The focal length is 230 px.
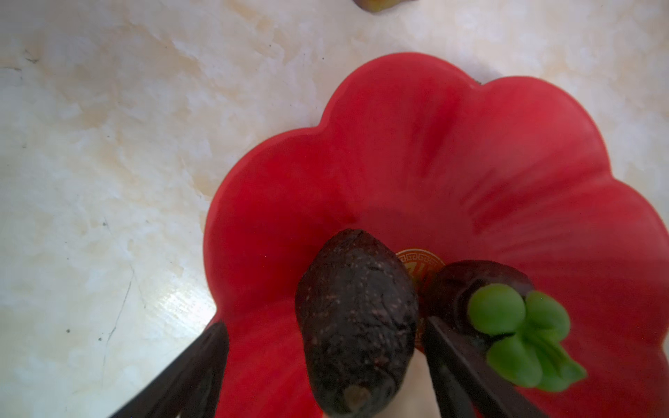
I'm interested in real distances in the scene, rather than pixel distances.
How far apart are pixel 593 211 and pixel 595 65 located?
140 millimetres

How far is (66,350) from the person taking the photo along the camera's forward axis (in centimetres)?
13.4

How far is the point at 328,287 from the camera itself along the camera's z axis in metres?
0.09

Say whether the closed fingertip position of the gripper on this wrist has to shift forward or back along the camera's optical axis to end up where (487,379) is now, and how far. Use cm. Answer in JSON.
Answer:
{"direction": "back", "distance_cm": 3.0}

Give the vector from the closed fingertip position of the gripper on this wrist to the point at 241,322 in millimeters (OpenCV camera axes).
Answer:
(-40, 2, 13)

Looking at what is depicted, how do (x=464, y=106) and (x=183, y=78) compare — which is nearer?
(x=464, y=106)

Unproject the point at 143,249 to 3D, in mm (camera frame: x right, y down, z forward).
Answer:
(-111, 27, 142)

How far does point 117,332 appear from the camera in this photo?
0.14 meters

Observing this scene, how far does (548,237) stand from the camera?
15.2 centimetres

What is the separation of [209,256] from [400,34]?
0.608 feet

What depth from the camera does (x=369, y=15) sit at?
0.17 m

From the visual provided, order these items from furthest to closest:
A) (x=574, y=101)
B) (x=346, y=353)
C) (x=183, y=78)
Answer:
(x=183, y=78) → (x=574, y=101) → (x=346, y=353)

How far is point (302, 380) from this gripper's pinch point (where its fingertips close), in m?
0.06

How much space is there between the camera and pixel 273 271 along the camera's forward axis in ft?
0.41

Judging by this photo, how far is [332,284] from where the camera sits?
0.09 meters

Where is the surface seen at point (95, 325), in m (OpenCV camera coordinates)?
(-0.135, 0.068, 0.137)

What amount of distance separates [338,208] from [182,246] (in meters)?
0.10

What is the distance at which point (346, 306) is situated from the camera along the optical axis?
86 mm

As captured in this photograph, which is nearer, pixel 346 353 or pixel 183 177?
pixel 346 353

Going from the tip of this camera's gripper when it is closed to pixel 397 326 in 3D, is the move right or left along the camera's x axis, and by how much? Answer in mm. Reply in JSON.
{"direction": "right", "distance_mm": 26}

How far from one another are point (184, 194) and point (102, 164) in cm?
4.9

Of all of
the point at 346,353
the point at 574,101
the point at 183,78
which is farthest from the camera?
the point at 183,78

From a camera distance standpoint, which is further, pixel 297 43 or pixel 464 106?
pixel 297 43

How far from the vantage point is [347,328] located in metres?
0.08

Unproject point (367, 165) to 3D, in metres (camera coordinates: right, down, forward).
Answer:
(0.025, -0.020, 0.143)

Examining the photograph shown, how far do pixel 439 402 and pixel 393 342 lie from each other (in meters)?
0.03

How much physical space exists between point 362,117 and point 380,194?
5.4 cm
